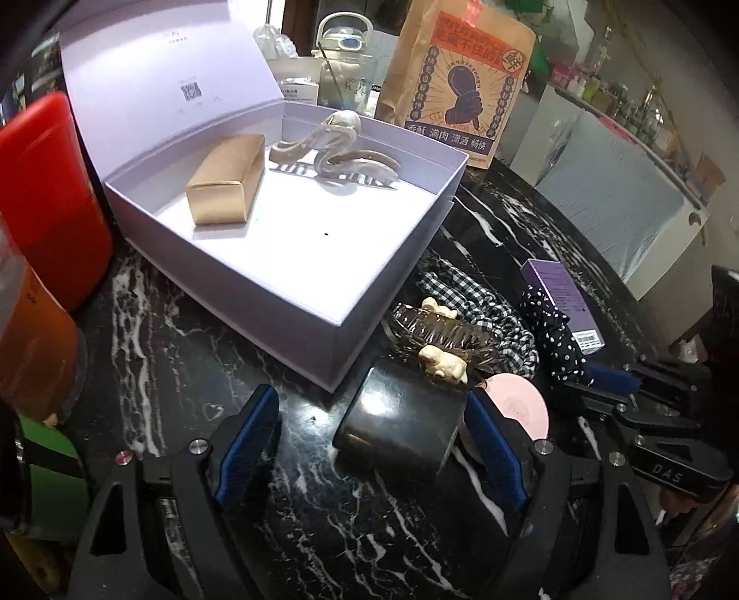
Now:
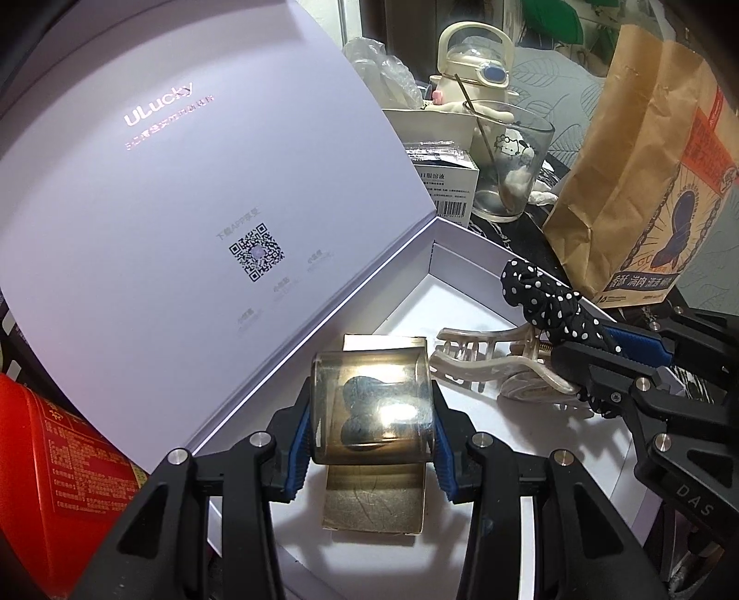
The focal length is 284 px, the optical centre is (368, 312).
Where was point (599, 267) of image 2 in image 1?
[398, 122]
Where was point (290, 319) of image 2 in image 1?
[198, 118]
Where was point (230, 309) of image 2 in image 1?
[174, 107]
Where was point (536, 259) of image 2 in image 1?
hidden
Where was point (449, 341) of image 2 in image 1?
[283, 148]
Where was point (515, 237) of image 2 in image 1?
hidden
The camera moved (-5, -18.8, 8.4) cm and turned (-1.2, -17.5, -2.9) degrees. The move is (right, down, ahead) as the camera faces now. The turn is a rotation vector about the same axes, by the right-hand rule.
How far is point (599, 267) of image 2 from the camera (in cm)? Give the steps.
Match in image 1: (398, 122)
Lens distortion: too large to triangulate
Depth ~ 16.2 cm
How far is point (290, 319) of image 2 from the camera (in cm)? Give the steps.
Match in image 1: (198, 118)
Lens distortion: too large to triangulate
Depth ~ 12.4 cm
